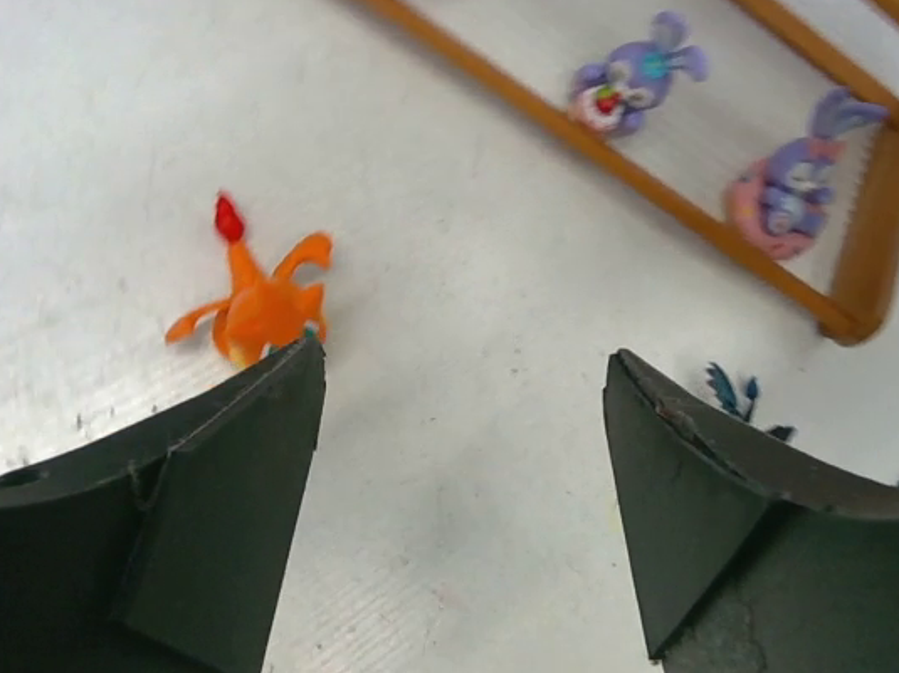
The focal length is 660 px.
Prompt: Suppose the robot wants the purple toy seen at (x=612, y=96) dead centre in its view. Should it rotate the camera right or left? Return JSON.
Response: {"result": "right"}

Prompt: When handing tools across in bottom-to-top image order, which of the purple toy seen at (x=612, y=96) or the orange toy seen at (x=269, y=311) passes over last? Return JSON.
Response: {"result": "the purple toy"}

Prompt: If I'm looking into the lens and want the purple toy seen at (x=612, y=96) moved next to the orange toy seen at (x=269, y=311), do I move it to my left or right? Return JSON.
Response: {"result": "right"}

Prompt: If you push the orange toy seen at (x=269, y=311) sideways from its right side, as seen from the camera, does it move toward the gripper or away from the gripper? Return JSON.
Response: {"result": "away from the gripper"}

